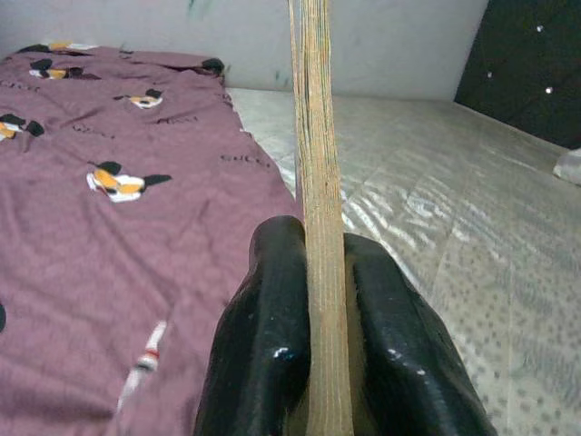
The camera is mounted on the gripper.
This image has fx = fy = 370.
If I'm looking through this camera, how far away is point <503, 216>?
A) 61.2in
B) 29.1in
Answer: B
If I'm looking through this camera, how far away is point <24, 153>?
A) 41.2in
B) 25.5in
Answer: B
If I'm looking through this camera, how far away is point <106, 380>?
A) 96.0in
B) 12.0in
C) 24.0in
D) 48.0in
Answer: B
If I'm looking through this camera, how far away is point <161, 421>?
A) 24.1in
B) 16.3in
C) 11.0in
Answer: C
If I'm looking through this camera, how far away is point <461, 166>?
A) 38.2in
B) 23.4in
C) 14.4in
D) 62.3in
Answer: A
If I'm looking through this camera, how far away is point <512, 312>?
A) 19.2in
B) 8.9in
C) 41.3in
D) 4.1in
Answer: A
